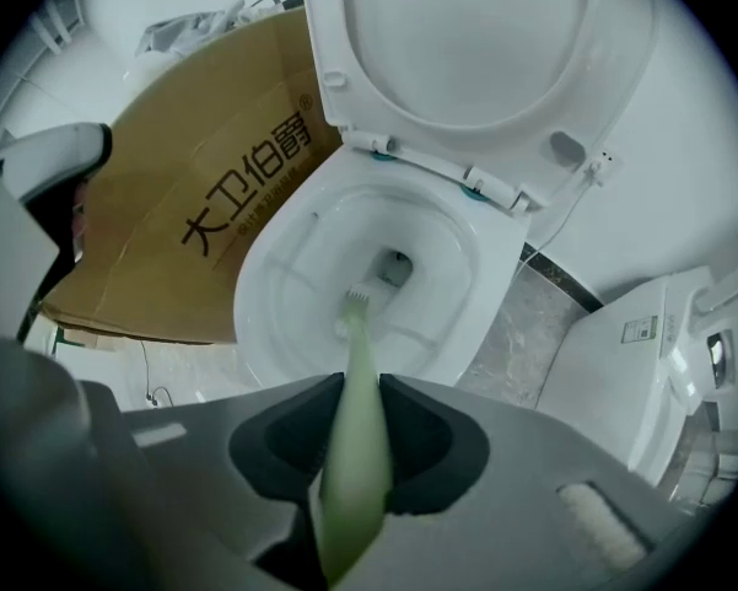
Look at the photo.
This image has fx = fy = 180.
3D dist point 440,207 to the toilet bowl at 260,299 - 31.3 cm
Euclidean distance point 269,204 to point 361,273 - 25.7 cm
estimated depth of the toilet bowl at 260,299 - 26.5 cm
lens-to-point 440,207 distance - 26.0 cm
